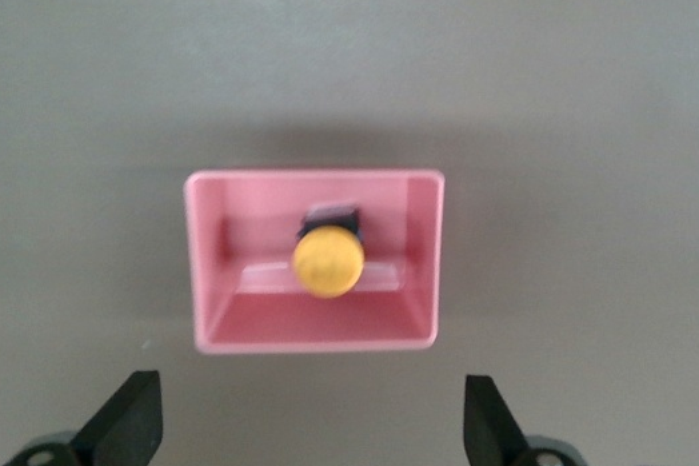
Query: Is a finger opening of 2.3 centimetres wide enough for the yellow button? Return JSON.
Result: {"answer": false}
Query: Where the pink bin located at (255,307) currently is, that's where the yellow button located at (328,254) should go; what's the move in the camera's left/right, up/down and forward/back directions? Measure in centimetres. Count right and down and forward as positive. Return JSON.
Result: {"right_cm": -5.4, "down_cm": 4.4, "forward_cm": 7.0}
